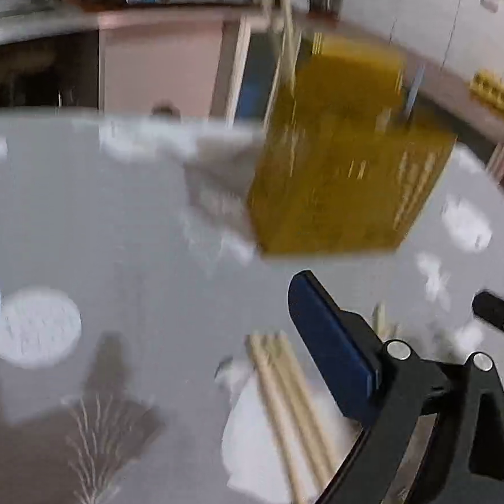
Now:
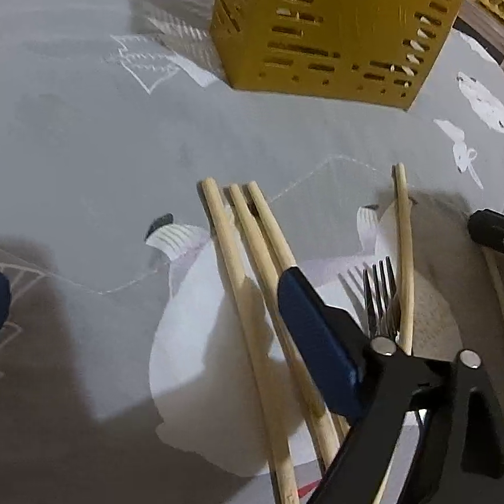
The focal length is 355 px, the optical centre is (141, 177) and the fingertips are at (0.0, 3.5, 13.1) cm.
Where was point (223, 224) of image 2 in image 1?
[262, 361]
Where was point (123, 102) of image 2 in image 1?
[192, 278]
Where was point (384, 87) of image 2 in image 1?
[377, 241]
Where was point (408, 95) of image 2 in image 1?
[396, 242]
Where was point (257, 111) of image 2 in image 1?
[284, 275]
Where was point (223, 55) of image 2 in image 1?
[258, 224]
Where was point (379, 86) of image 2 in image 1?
[373, 241]
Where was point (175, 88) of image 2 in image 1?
[228, 267]
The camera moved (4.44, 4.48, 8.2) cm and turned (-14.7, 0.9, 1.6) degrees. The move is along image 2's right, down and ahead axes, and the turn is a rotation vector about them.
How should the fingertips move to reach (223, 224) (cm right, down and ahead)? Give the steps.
In image 1: (262, 361)
Lens distortion: too large to triangulate
Depth: about 14.0 cm
Right of the camera = (x - centre x) * depth / focal length = (223 - 141) * 14.0 / 355 = 3.2 cm
Down from the camera = (y - centre y) * depth / focal length = (224 - 177) * 14.0 / 355 = 1.9 cm
From the fingertips = (right, down, depth) - fingertips = (3.2, 1.9, 14.0) - (0.0, 3.5, 13.1) = (3.2, -1.6, 0.9) cm
If I closed now, would that point be between the fingertips? maybe
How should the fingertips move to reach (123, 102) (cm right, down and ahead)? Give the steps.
In image 1: (192, 278)
Lens distortion: too large to triangulate
Depth: about 18.2 cm
Right of the camera = (x - centre x) * depth / focal length = (123 - 141) * 18.2 / 355 = -0.9 cm
Down from the camera = (y - centre y) * depth / focal length = (102 - 177) * 18.2 / 355 = -3.8 cm
From the fingertips = (right, down, depth) - fingertips = (-0.9, -3.8, 18.2) - (0.0, 3.5, 13.1) = (-0.9, -7.3, 5.1) cm
If I closed now, would that point be between the fingertips? no
